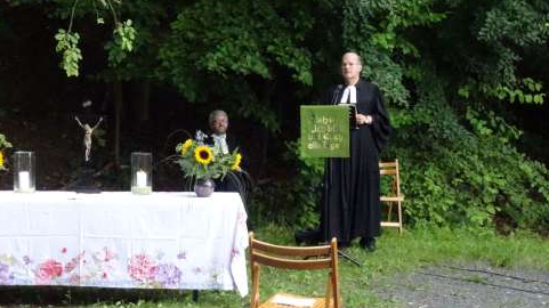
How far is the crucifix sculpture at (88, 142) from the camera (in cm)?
803.9
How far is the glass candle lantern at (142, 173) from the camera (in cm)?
785.2
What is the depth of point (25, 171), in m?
7.934
